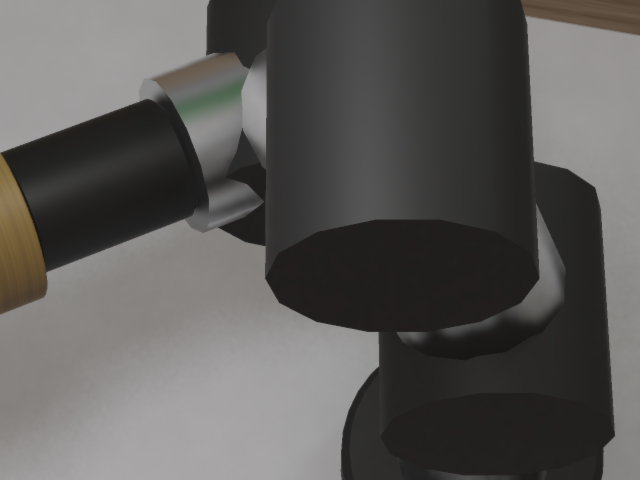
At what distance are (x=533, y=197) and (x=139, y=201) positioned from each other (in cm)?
24.8

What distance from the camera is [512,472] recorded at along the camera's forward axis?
1.014 m

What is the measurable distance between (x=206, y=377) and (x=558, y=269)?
0.959 feet

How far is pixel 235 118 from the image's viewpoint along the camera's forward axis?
1038mm

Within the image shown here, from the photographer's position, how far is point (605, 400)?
957mm

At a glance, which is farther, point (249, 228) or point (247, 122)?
point (249, 228)

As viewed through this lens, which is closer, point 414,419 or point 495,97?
point 495,97

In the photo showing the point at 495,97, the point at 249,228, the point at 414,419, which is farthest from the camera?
the point at 249,228

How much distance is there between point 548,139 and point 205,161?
27.8cm

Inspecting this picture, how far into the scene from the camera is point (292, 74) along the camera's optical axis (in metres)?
0.839

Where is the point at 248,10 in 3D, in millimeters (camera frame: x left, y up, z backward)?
(32, 104, -1063)

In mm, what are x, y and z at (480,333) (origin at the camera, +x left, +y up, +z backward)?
(-63, -37, -921)

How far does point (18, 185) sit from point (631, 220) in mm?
361

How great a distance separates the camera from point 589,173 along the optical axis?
1241 mm

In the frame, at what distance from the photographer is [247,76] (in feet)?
3.431

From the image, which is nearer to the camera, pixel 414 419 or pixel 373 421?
pixel 414 419

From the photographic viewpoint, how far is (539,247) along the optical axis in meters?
0.912

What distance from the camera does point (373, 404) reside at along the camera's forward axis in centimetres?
114.7

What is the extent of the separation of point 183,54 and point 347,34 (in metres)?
0.454

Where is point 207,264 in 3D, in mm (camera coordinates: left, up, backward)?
(58, -13, -1218)

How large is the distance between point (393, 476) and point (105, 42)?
0.305m

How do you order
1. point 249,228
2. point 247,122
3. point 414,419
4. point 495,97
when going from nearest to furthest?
point 495,97, point 414,419, point 247,122, point 249,228

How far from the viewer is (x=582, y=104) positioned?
49.55 inches
